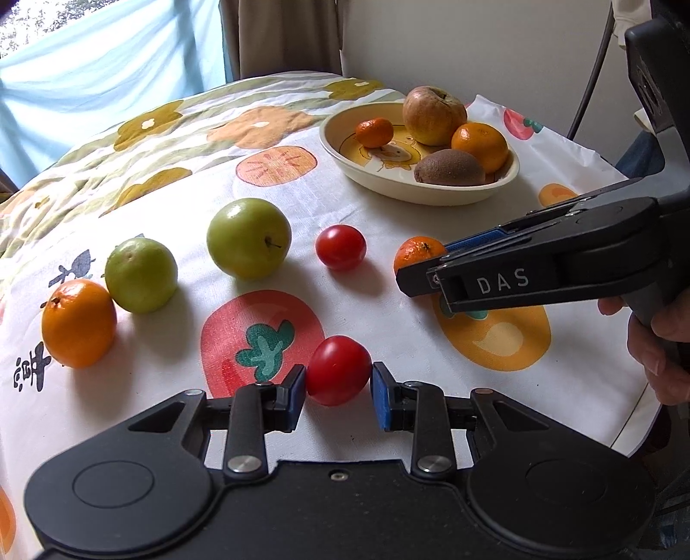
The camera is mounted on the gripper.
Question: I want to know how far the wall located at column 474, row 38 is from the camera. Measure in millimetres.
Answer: 659 mm

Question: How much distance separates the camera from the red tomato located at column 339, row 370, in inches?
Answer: 5.4 in

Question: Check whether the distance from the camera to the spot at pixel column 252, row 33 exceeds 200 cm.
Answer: nope

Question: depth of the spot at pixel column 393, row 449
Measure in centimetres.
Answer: 14.6 cm

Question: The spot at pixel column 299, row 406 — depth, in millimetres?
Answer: 124 mm

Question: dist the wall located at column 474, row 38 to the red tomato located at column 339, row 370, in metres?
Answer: 1.045 m

